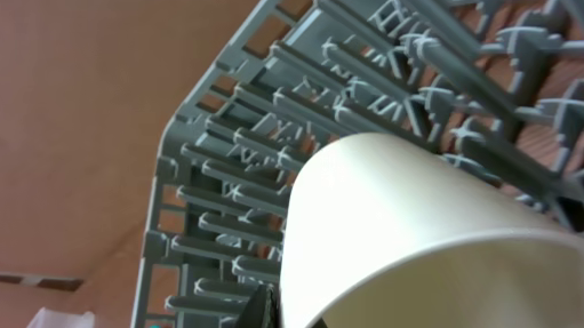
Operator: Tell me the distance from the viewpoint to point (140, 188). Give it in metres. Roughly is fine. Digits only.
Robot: 0.66
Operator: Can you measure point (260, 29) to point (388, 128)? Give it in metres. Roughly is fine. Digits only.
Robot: 0.18
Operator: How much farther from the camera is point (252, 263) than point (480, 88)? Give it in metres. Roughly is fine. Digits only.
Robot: 0.05
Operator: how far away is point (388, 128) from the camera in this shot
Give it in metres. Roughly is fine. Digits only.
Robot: 0.22
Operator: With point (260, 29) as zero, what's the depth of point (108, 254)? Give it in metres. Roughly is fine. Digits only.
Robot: 0.56
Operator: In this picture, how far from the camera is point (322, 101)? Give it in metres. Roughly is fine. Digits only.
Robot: 0.36
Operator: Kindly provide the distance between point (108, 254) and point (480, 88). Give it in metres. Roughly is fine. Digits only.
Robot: 0.94
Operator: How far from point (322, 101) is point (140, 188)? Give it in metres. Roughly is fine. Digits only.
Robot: 0.44
